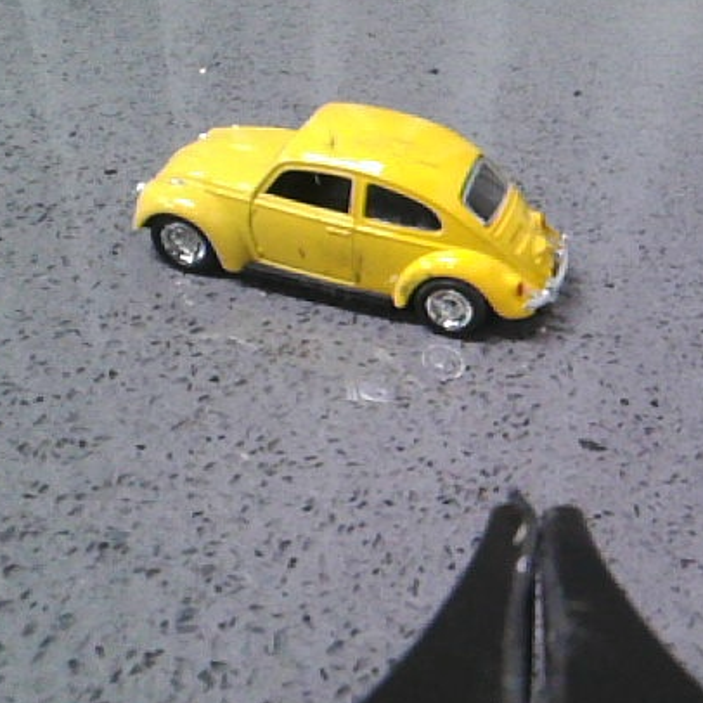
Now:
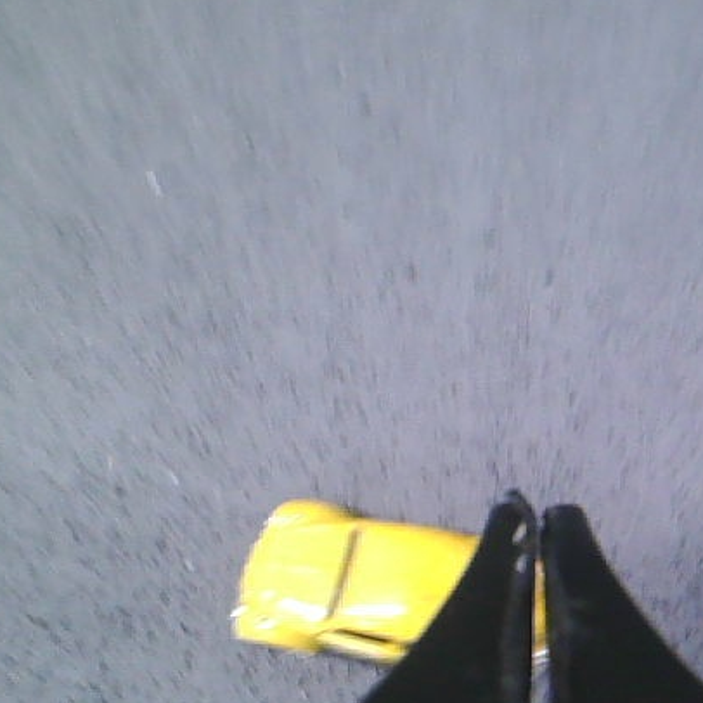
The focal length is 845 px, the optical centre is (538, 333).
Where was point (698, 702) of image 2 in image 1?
on the gripper
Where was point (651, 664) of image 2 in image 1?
on the gripper
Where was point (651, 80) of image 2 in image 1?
[676, 15]
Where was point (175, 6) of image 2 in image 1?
out of view
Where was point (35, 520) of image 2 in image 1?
out of view
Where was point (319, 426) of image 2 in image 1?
hidden
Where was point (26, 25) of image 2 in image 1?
out of view
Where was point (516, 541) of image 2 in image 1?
on the gripper
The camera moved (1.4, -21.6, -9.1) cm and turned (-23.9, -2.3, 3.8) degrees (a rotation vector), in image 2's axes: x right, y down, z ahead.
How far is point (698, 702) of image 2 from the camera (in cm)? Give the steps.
Match in image 1: it moves with the camera, so can't triangulate
Depth ≈ 6.9 cm
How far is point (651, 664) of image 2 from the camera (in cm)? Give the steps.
Match in image 1: it moves with the camera, so can't triangulate
Depth ≈ 7.5 cm
